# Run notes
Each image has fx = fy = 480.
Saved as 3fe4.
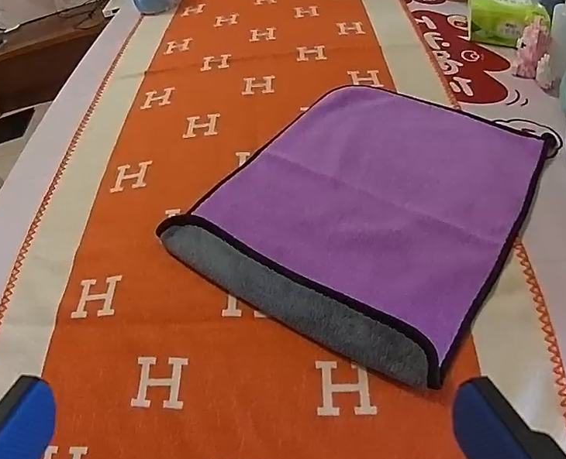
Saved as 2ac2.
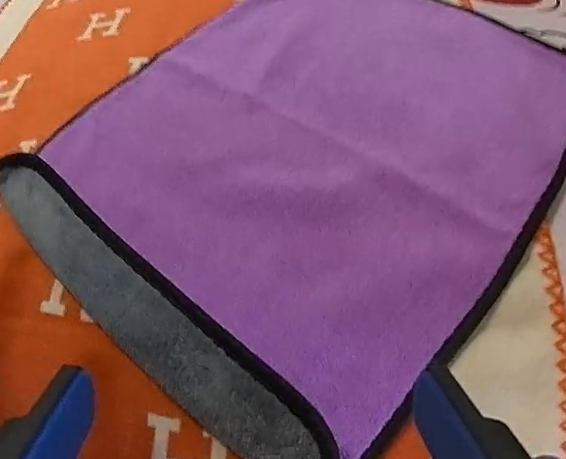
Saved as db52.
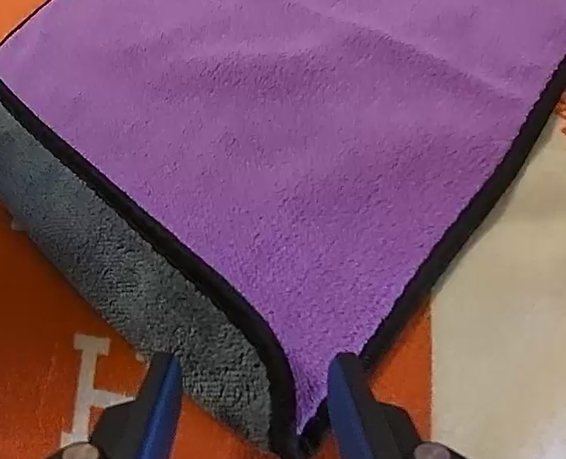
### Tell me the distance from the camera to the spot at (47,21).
0.256 m

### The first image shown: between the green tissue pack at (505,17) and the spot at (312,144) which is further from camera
the green tissue pack at (505,17)

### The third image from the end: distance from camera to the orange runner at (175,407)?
0.349 m

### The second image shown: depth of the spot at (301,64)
0.318 m

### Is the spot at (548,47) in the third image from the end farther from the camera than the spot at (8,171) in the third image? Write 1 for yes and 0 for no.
1

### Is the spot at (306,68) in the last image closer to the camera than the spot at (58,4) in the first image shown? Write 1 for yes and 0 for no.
1

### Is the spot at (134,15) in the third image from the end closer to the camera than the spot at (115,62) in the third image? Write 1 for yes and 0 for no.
0

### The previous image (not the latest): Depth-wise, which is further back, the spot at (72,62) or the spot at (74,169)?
the spot at (72,62)

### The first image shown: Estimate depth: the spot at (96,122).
0.649 m

